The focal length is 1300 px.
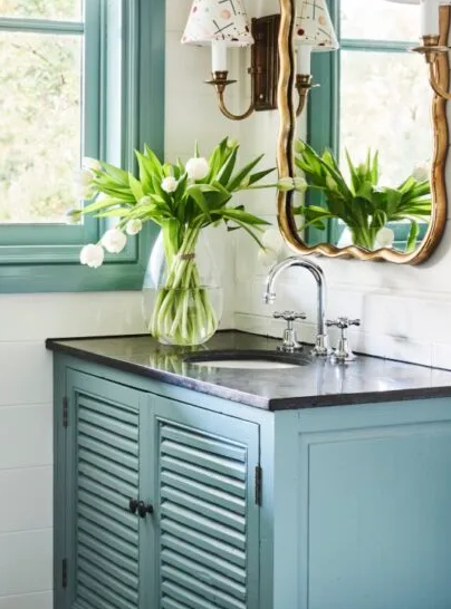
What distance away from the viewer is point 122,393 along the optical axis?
2853 mm

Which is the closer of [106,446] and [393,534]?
[393,534]

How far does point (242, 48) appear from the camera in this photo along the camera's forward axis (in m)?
3.37

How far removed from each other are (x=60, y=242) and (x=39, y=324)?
9.2 inches

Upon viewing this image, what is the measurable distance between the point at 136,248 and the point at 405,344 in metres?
0.84

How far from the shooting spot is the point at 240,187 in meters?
2.99

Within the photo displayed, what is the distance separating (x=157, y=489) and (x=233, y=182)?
0.74 metres

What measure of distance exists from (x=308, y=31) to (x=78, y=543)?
4.39 ft

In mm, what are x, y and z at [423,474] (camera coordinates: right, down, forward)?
(369, 317, 2422)

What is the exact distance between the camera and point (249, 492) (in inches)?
92.7

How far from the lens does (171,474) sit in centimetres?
268

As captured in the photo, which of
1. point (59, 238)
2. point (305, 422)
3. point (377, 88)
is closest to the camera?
point (305, 422)

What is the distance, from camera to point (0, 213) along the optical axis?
3220 mm

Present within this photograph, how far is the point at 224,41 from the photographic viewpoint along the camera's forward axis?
3.13m

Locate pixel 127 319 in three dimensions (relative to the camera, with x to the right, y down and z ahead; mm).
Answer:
(-249, 38, 3302)

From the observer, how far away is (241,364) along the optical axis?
9.77 feet

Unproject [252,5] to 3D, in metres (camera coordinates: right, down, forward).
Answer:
(0.07, -0.77, 3.34)

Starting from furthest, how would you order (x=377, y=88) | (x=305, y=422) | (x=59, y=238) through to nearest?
(x=59, y=238)
(x=377, y=88)
(x=305, y=422)

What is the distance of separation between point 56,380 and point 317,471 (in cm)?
107

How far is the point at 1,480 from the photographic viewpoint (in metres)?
3.17

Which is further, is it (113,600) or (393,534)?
(113,600)

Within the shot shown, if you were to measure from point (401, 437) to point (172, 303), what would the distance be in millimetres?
806

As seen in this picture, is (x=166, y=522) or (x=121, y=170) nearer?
(x=166, y=522)
